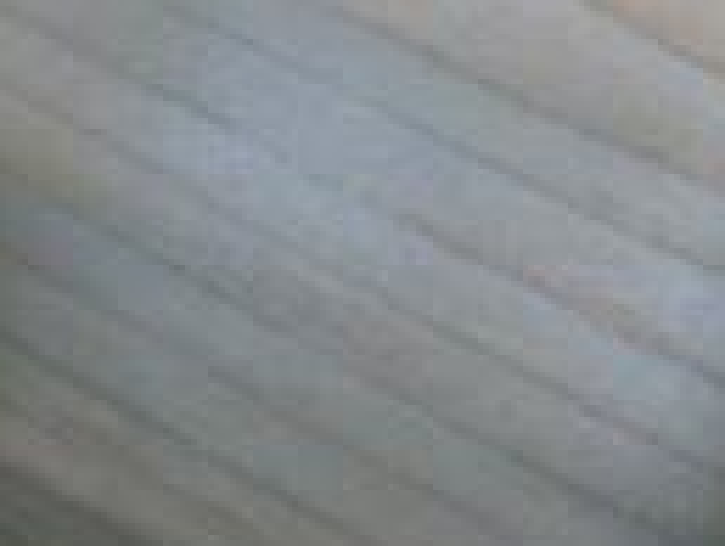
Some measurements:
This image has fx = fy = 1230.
- What's the distance from my viewpoint to point (323, 391), in cm? Round it. Say it as you would aloud.
- Ten centimetres.
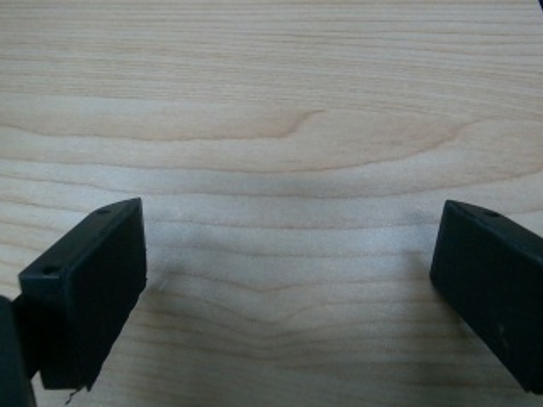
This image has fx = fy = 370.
- What's the distance from my viewpoint to point (279, 317), in cm? Round it. Say it as you would aloud.
- Ten centimetres.
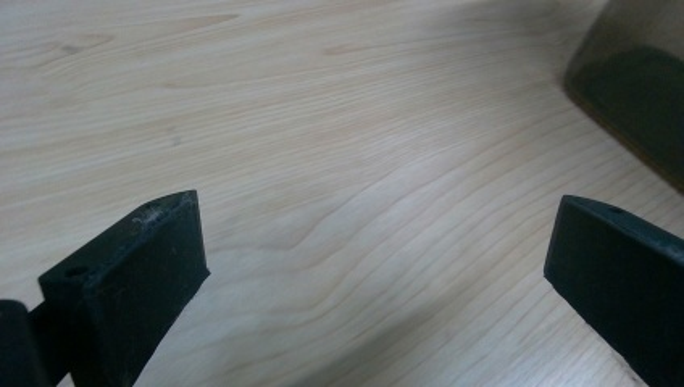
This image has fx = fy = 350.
- What's the distance from my viewpoint to point (62, 200), in cm? Round it. Say it as you would aloud.
- Fourteen centimetres.
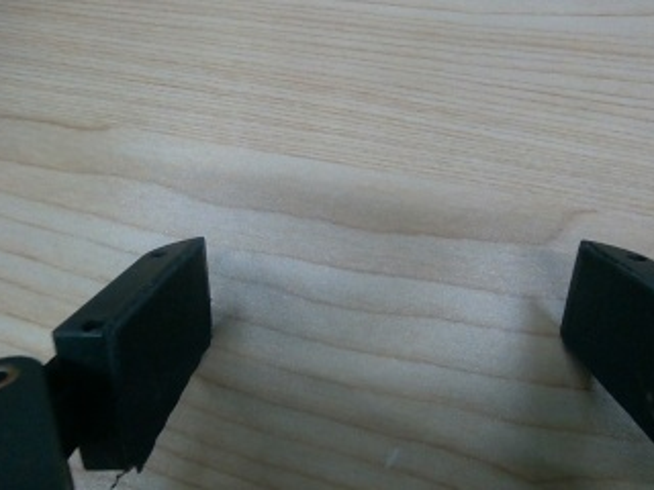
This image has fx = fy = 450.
- What's the distance from my viewpoint to point (558, 68), in cm? Round it. Say it as you would aloud.
- Fourteen centimetres.
